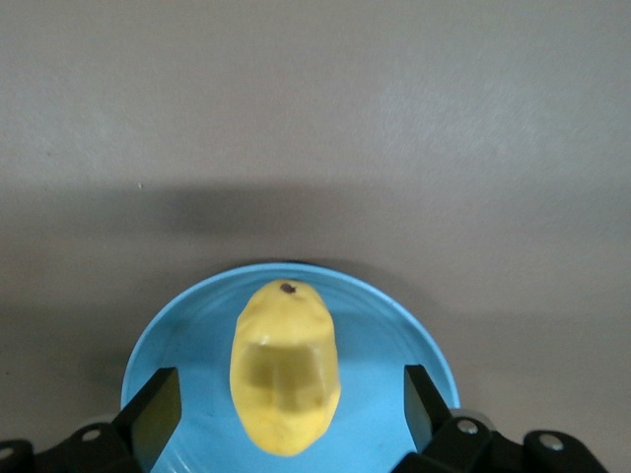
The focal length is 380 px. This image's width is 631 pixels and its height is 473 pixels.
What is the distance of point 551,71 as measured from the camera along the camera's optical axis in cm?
19.4

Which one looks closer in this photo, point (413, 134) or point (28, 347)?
point (413, 134)

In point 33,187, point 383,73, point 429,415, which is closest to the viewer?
point 429,415

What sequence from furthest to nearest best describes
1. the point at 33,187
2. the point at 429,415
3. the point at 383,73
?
the point at 33,187 > the point at 383,73 > the point at 429,415

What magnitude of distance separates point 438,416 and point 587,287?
0.502 ft

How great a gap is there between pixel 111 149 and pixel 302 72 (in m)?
0.117

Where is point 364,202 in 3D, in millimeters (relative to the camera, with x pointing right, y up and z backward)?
(26, 20, -212)

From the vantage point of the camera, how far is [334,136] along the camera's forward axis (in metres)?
0.207

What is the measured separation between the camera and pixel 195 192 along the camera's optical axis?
0.218 metres

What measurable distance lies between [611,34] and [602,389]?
19.5 centimetres

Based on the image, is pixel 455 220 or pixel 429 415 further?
pixel 455 220

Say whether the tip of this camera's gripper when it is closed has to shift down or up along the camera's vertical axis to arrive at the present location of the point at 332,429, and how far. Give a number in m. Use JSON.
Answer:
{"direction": "down", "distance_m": 0.057}

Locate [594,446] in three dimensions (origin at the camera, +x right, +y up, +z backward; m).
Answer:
(0.167, -0.126, -0.229)

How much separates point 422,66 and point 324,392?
171 millimetres

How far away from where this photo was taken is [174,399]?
0.474 ft

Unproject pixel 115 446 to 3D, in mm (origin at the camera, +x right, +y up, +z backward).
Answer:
(-54, -55, -100)

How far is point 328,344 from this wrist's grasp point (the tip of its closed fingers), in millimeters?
24

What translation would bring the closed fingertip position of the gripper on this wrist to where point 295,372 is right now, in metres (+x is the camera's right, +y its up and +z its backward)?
(0.001, -0.001, -0.006)

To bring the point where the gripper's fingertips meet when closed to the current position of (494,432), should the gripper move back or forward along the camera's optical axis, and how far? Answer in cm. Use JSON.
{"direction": "back", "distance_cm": 5.8}

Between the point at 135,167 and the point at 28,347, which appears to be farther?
the point at 28,347

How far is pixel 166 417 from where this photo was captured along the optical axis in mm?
136

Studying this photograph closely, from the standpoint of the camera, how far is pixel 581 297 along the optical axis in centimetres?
21.4

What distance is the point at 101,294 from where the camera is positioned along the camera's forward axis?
233mm

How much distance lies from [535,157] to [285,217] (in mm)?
139

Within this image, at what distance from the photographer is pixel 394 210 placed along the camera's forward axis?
212mm

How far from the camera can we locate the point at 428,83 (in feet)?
0.654

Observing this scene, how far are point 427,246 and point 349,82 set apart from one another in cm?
9.9
